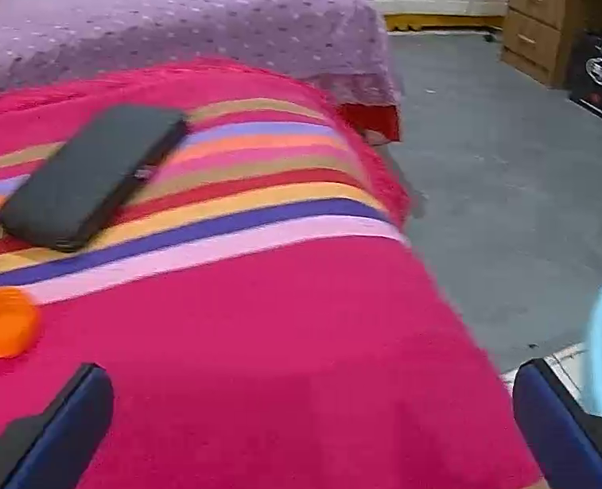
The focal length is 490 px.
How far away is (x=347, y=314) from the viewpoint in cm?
22.4

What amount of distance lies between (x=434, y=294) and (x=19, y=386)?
0.209m

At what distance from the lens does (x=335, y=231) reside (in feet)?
0.887

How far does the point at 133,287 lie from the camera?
0.784 ft

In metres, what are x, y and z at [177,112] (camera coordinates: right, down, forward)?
(-0.093, -0.099, 0.353)

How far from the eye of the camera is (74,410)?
92 mm

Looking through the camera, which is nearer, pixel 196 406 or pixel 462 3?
pixel 196 406

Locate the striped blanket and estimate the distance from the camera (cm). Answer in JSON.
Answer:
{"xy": [278, 360], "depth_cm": 20.4}

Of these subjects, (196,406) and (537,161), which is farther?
(537,161)

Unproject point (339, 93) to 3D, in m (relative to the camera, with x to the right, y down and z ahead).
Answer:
(0.083, -0.332, 1.045)

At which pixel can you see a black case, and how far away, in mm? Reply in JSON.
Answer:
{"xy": [95, 175], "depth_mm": 297}

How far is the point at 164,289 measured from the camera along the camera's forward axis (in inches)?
9.33

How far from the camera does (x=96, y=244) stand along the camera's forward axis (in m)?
0.266

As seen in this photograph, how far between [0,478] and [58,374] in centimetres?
14.4

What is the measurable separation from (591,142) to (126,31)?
4.780 feet

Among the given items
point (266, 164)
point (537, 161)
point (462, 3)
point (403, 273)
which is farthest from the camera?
point (462, 3)

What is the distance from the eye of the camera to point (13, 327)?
0.210 m

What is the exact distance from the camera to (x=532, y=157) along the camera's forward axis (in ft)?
4.453

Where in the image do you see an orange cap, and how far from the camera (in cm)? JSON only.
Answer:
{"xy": [2, 323], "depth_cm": 21.1}

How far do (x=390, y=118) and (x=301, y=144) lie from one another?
2.655 feet
